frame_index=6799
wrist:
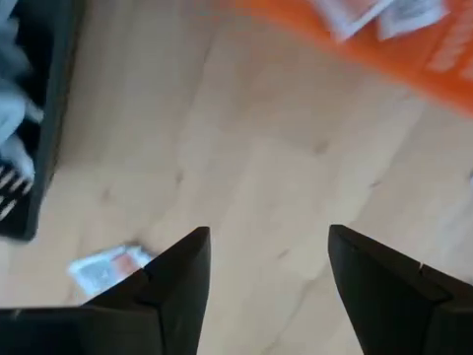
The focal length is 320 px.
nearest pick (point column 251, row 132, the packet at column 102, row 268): Point column 251, row 132
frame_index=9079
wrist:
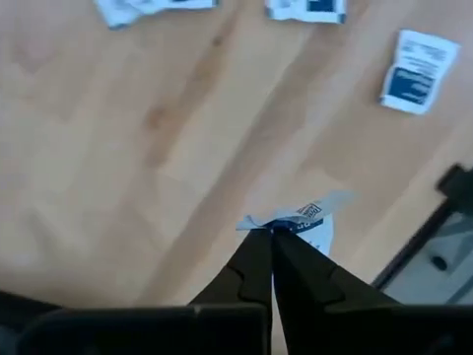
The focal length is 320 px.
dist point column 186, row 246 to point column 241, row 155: 8 cm
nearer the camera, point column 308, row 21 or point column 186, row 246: Point column 308, row 21
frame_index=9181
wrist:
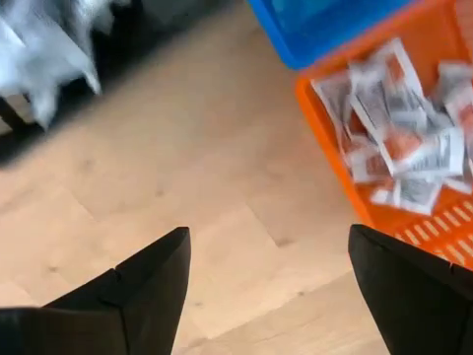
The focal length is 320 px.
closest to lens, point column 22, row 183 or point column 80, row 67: Point column 80, row 67
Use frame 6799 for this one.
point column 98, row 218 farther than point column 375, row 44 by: 4 cm
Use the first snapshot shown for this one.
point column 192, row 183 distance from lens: 22 cm
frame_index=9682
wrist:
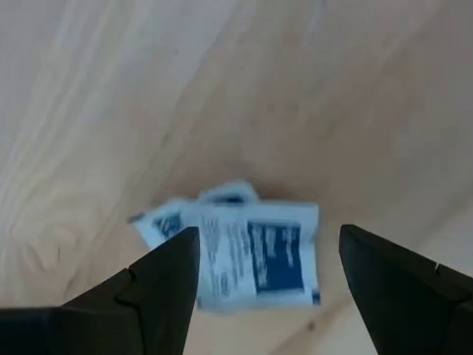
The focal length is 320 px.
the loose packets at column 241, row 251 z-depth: 12 cm
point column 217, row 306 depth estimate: 13 cm
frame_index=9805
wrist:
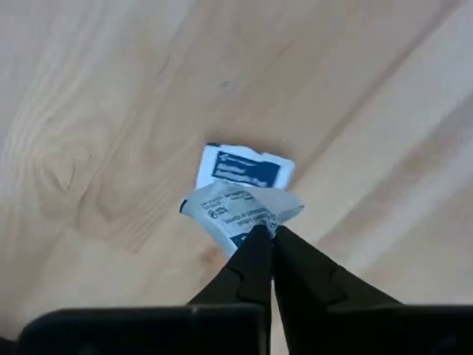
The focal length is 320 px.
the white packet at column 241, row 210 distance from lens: 12 cm
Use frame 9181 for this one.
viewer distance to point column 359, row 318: 26 cm
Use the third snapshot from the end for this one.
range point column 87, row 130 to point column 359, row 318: 26 cm
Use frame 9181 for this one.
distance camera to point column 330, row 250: 24 cm
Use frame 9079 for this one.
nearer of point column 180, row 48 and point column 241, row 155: Point column 180, row 48
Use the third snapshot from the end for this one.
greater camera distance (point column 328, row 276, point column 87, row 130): Point column 328, row 276
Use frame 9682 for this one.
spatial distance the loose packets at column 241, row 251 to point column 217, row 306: 3 cm
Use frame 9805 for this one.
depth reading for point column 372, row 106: 17 cm
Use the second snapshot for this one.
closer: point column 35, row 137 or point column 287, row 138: Point column 35, row 137
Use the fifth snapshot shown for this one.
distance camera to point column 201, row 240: 21 cm
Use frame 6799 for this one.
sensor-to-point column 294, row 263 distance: 25 cm
